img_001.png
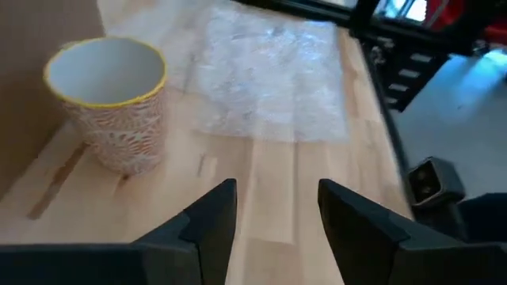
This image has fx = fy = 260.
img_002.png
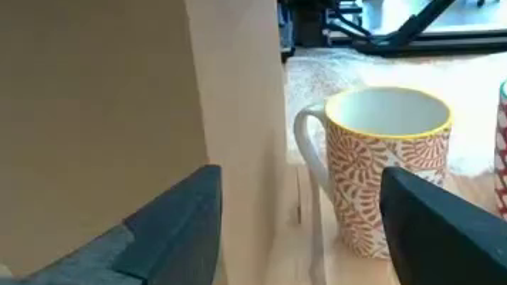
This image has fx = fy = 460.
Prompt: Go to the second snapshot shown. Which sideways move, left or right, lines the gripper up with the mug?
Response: right

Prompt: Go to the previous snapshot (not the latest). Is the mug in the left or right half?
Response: left

